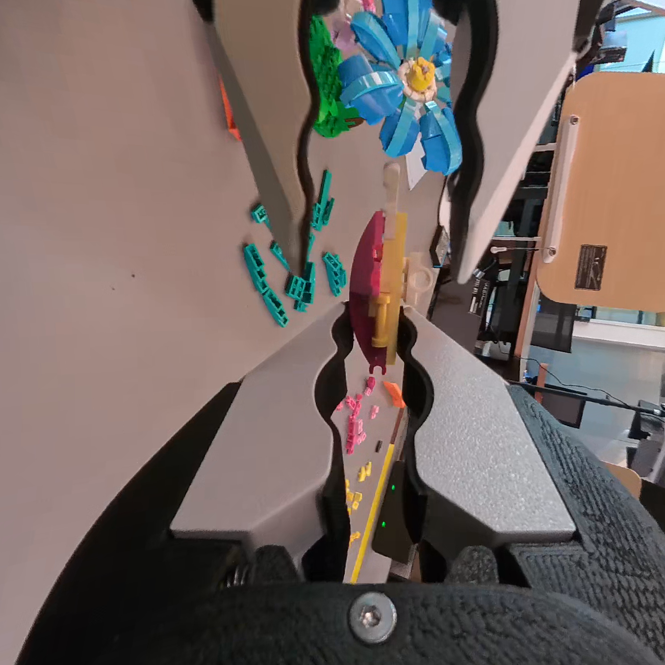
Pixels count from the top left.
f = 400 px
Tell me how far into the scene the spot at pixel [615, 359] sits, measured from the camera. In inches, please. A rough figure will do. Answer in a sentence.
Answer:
Measured from the camera, the spot at pixel [615, 359] is 137 inches away.
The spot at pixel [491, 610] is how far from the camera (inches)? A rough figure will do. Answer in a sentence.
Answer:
Seen from the camera, the spot at pixel [491, 610] lies at a depth of 2 inches.
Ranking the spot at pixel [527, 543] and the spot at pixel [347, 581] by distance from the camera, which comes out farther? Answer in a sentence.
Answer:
Given the spot at pixel [527, 543] and the spot at pixel [347, 581], the farther one from the lens is the spot at pixel [347, 581].
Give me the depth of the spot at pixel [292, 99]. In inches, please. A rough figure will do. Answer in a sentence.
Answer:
From the viewpoint of this photo, the spot at pixel [292, 99] is 4 inches away.
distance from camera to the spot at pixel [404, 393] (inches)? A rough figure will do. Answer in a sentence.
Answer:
The spot at pixel [404, 393] is at a depth of 4 inches.
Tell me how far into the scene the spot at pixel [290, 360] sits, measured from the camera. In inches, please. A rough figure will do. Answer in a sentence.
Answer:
From the lens, the spot at pixel [290, 360] is about 4 inches away.
